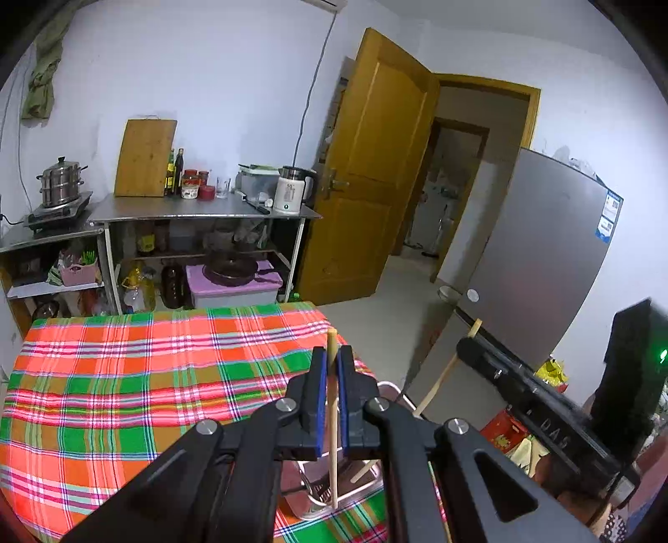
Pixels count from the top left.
Q1. Is the spot at (378, 255) more in the foreground than the spot at (224, 319)?
(1) Yes
(2) No
A1. (2) No

Q2. What's the depth to the spot at (438, 288)?
(1) 285 centimeters
(2) 163 centimeters
A2. (1) 285 centimeters

Q3. what's the real distance the spot at (277, 177) to the spot at (292, 90)
(1) 133 centimeters
(2) 15 centimeters
(3) 30 centimeters
(4) 64 centimeters
A3. (4) 64 centimeters

Q4. I wonder if the spot at (239, 271) is further away from the camera than the spot at (440, 444).
(1) Yes
(2) No
A4. (1) Yes

Q5. If I drew a straight line from the spot at (440, 444) to the spot at (239, 271), how long would it be?
(1) 330 centimeters
(2) 516 centimeters
(3) 212 centimeters
(4) 136 centimeters
A5. (4) 136 centimeters

Q6. What's the straight distance from the spot at (224, 319) over to the spot at (378, 255)?
(1) 233 centimeters
(2) 164 centimeters
A6. (2) 164 centimeters

